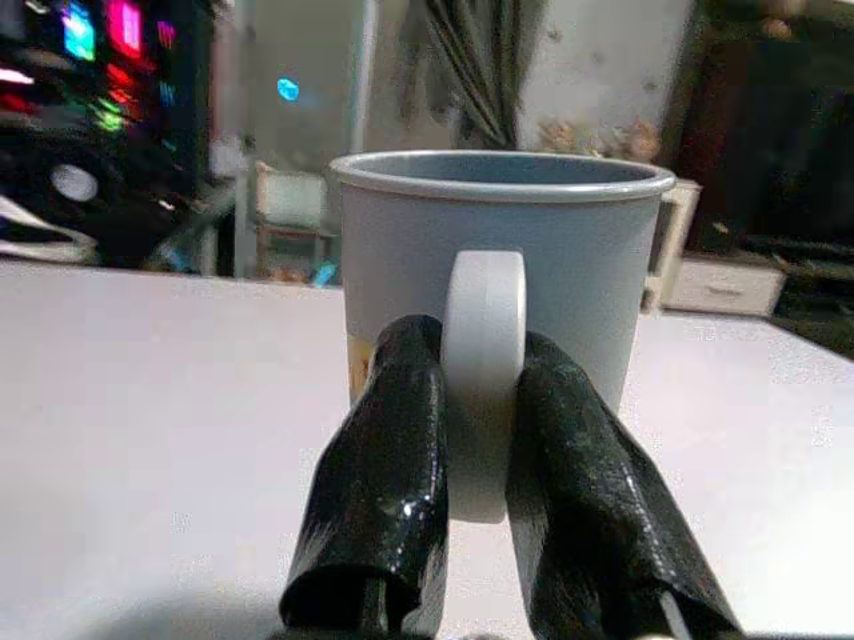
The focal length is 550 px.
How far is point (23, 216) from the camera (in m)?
0.724
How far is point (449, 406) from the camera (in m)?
0.080
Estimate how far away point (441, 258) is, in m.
0.107
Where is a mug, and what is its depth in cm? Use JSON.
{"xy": [502, 246], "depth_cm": 10.3}
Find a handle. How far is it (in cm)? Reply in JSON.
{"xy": [485, 310], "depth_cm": 8.2}
